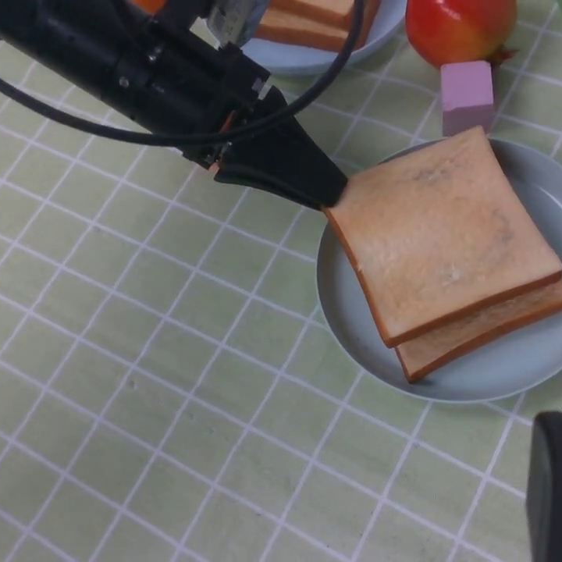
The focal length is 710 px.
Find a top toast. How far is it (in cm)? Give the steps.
Pixel: (448, 248)
Edge pixels: (353, 268), (520, 201)
Apparent span = √((520 - 353)² + (268 - 201)²) = 180 px
Physical span ≈ 10.8 cm
Depth = focal length · physical span / apparent span = 710 · 10.8 / 180 = 42.6 cm
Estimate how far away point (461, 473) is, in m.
0.415
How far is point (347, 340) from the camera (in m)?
0.450
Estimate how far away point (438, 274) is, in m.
0.421
